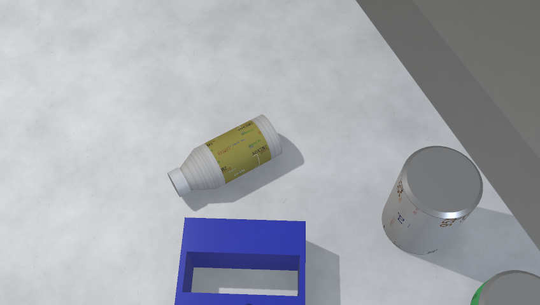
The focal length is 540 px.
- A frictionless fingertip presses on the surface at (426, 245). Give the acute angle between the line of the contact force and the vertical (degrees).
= 90
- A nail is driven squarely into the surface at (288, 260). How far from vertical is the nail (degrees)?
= 90
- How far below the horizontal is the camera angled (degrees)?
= 61
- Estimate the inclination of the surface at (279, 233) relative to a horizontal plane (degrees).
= 0
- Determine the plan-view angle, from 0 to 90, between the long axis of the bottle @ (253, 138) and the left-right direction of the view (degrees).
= 31
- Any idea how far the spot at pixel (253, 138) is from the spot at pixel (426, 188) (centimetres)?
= 19.2
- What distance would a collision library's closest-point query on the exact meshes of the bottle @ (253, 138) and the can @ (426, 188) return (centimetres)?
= 12.5
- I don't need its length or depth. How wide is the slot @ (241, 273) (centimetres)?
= 3.9
